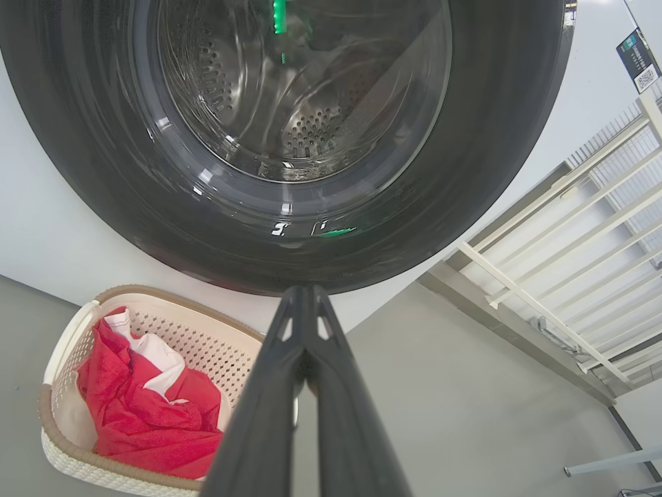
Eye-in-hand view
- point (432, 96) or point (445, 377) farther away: Point (445, 377).
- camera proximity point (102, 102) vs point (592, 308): Point (102, 102).
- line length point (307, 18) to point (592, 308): 245.9cm.
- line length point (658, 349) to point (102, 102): 323.9cm.
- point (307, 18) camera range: 33.7cm.
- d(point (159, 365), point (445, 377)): 109.4cm.
